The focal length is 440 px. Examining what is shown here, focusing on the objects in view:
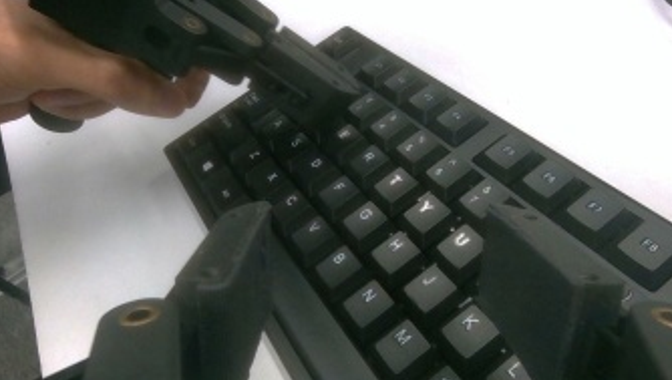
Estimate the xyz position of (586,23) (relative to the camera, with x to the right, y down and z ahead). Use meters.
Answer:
(0.136, -0.090, 0.238)

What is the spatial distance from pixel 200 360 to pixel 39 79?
0.15 meters

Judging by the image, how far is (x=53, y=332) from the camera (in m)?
0.20

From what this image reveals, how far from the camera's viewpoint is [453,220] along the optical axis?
6.33 inches

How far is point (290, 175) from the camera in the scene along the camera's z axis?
0.660ft

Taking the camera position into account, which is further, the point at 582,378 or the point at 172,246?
the point at 172,246

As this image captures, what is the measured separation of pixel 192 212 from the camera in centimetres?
22.6

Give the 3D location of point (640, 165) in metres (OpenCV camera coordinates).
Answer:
(0.124, -0.010, 0.177)

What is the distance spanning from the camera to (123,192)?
249 millimetres

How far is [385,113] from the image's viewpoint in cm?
20.4

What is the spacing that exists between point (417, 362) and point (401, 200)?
0.06 metres

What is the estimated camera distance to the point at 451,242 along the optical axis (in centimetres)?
15.3

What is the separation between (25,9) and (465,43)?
0.693 ft

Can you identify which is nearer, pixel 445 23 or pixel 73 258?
pixel 73 258

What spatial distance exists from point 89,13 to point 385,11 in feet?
0.65

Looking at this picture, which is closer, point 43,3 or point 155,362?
point 155,362

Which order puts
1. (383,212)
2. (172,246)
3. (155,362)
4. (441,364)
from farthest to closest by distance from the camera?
(172,246) → (383,212) → (441,364) → (155,362)

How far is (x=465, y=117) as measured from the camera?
0.19 m

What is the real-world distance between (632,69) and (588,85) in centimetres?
2.2

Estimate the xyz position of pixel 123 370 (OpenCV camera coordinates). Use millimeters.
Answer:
(-27, 23, 55)

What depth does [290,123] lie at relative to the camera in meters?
0.22

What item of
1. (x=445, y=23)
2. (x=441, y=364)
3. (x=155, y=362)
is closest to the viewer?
(x=155, y=362)

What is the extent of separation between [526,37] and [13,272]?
1337 mm
